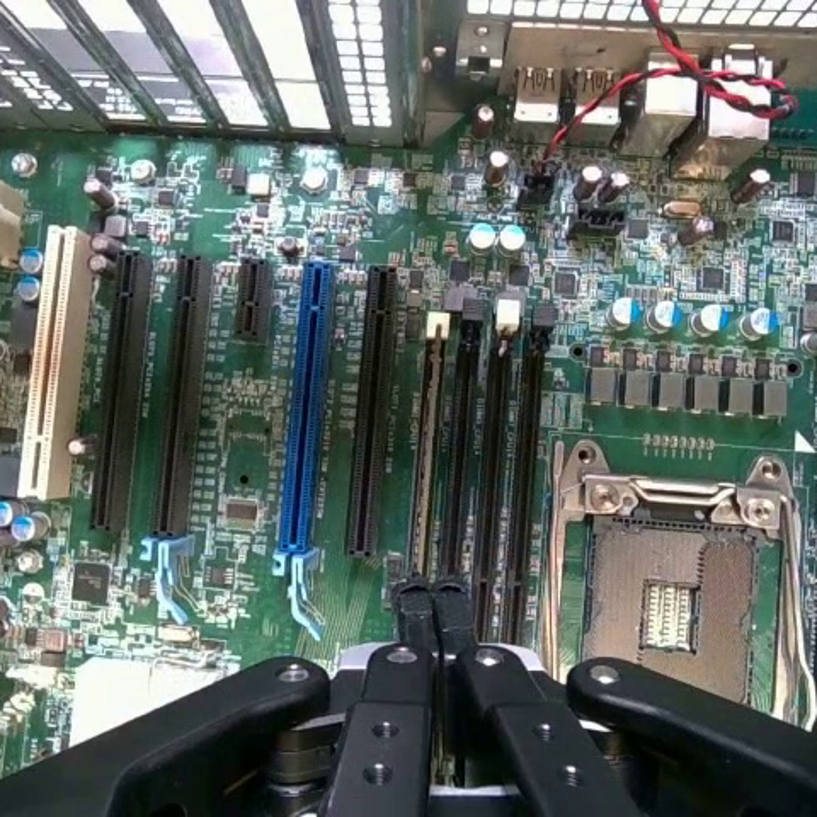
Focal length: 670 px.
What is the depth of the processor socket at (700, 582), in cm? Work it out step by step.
True size ≈ 7.5 cm
Opposite edges: (544, 569), (800, 591)
Size in pixels = sqrt((800 - 544)^2 + (591 - 569)^2) = 257 px
Distance from the camera = focal length * true size / size in pixels = 670 * 7.5 / 257 = 19.6 cm
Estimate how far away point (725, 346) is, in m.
0.207
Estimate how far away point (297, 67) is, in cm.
18.1
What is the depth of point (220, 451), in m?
0.216
